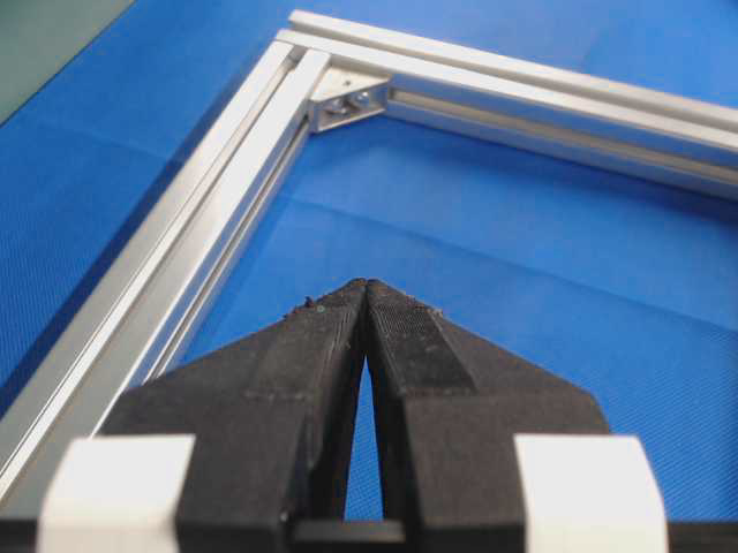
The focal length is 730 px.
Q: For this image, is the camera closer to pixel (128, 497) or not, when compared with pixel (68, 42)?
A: yes
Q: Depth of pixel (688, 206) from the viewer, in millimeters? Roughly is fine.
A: 337
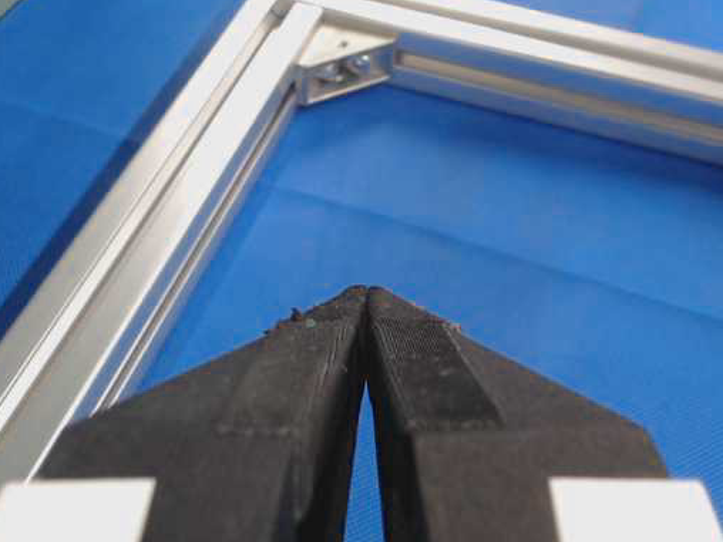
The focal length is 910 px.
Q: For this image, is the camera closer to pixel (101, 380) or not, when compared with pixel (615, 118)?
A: yes
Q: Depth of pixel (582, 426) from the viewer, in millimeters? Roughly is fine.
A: 77
